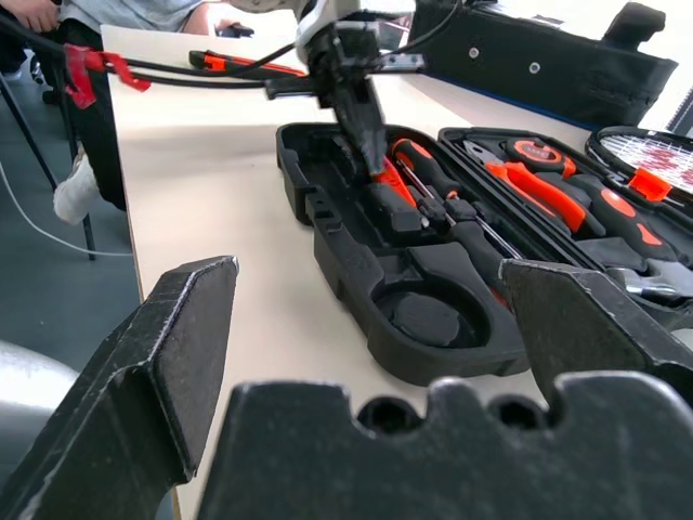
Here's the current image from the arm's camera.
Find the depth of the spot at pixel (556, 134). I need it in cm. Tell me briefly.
The camera sees the spot at pixel (556, 134) at a depth of 50.6 cm.

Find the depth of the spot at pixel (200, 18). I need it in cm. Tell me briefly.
The camera sees the spot at pixel (200, 18) at a depth of 103.9 cm.

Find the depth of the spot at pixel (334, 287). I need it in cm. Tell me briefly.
The camera sees the spot at pixel (334, 287) at a depth of 22.5 cm.

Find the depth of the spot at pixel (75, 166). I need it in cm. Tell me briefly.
The camera sees the spot at pixel (75, 166) at a depth of 116.0 cm.

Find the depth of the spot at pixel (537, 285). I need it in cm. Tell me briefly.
The camera sees the spot at pixel (537, 285) at a depth of 8.8 cm.

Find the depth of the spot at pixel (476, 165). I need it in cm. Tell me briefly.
The camera sees the spot at pixel (476, 165) at a depth of 32.2 cm.

